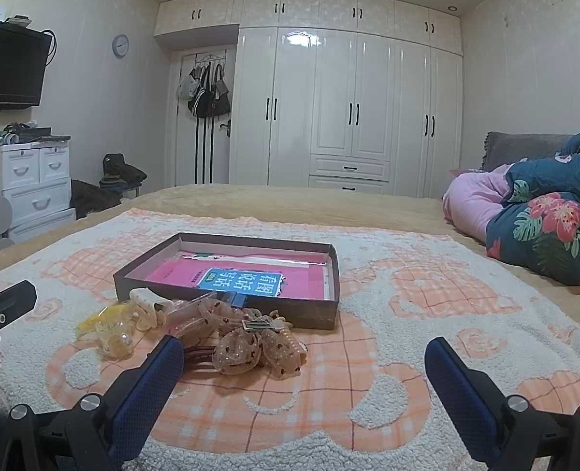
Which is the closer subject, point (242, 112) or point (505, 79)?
point (505, 79)

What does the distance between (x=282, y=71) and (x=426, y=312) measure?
2.88 m

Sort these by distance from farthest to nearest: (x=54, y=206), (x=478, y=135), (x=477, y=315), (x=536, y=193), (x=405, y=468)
1. (x=478, y=135)
2. (x=54, y=206)
3. (x=536, y=193)
4. (x=477, y=315)
5. (x=405, y=468)

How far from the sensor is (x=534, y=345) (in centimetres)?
25.7

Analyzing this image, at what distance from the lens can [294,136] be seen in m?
2.81

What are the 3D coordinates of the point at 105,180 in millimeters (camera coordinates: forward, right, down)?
(2200, -1608, -507)

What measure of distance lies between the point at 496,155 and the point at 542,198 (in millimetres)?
1611

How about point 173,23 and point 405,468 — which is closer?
point 405,468

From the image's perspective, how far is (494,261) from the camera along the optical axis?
0.63m

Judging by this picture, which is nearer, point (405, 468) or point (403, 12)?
point (405, 468)

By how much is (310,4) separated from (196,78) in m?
1.59

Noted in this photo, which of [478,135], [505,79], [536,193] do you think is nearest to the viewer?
[536,193]

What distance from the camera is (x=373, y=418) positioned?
197mm

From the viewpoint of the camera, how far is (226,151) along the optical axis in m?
3.36

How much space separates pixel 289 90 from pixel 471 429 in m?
3.03

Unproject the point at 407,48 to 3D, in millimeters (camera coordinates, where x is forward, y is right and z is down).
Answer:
(2483, 1191, -2001)

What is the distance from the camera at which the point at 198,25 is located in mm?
2508

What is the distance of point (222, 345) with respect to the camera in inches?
9.29

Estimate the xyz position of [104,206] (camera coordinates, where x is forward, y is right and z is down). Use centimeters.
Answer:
(164.7, -120.4, -20.8)

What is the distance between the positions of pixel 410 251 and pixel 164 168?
3.51 m

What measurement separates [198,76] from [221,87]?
374mm

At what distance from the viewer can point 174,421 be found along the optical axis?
18.2 cm

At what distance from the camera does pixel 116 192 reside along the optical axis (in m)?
2.14
